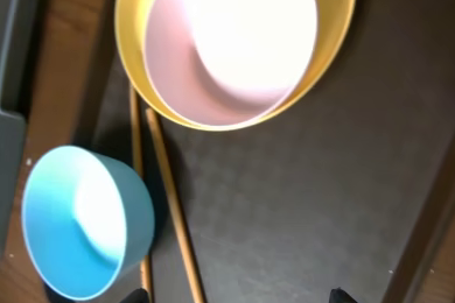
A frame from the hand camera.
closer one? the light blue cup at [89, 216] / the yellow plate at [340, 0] The yellow plate
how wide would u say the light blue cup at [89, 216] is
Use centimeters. 11.5 cm
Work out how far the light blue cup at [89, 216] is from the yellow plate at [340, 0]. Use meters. 0.273 m
